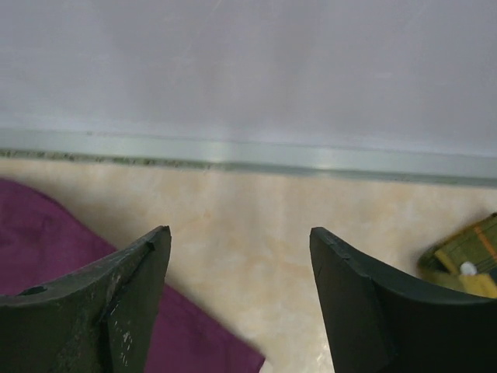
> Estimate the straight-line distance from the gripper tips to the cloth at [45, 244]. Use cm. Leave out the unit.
19.1
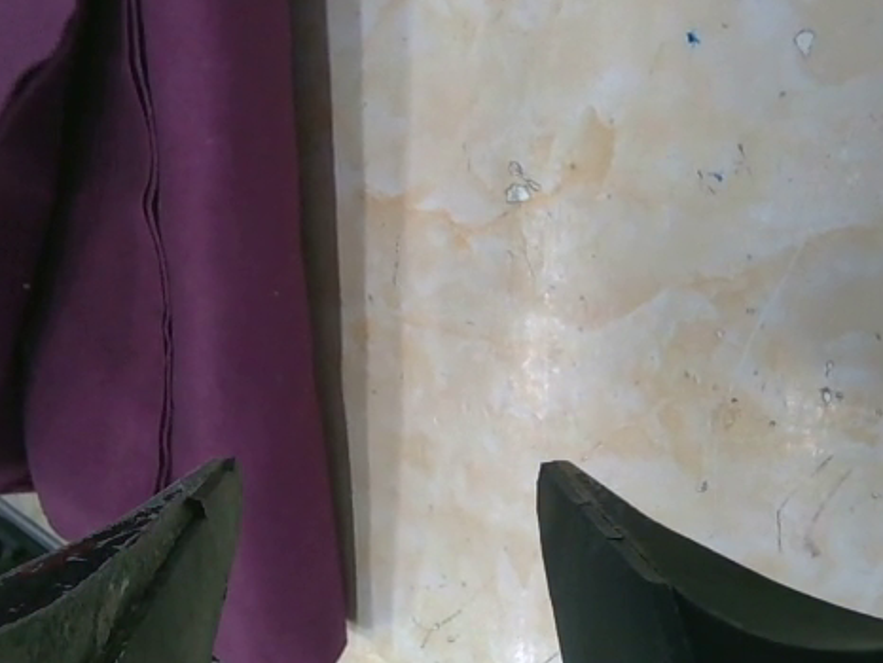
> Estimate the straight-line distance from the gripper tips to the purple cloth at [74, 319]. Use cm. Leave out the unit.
21.0
